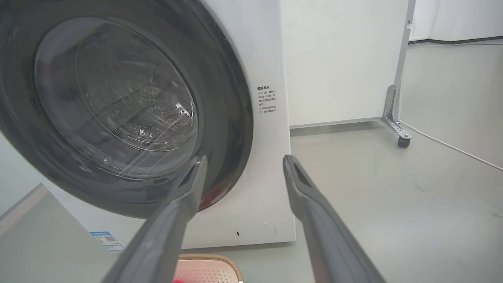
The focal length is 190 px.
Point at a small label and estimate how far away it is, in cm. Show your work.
Position in the image: (266, 93)
Endpoints: (266, 85), (268, 113)
Span in pixels = √((268 - 266)² + (113 - 85)²) = 28 px
Real span ≈ 4.8 cm
Depth = focal length × real span / span in pixels = 190 × 4.8 / 28 = 32.6 cm
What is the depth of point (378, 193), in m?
0.694
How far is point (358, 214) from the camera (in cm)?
64.0
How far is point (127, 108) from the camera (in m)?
0.400
